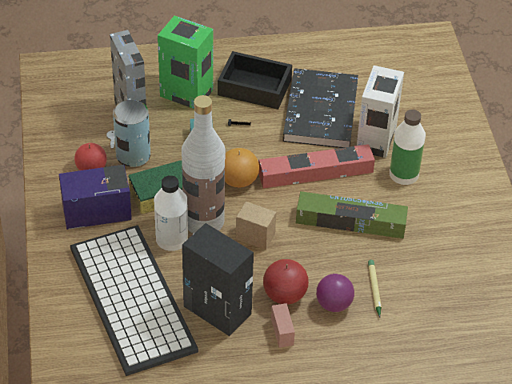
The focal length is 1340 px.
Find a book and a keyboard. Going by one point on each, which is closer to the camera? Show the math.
Book: pixel (321, 108), depth ~ 266.1 cm
Keyboard: pixel (133, 300), depth ~ 233.0 cm
Depths: 233.0 < 266.1
Closer to the camera: keyboard
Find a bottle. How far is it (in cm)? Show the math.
Position in the image: (407, 149)
Edges: (393, 144), (422, 149)
Size in the image = sqrt((422 - 393)**2 + (149 - 144)**2) = 29 px
True size ~ 5.5 cm
Depth = focal length * true size / size in the image = 1340 * 5.5 / 29 = 254.1 cm
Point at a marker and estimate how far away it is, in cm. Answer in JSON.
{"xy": [374, 286], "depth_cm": 237.1}
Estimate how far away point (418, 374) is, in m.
2.259
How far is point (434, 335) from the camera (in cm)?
231.5
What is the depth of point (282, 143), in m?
2.623
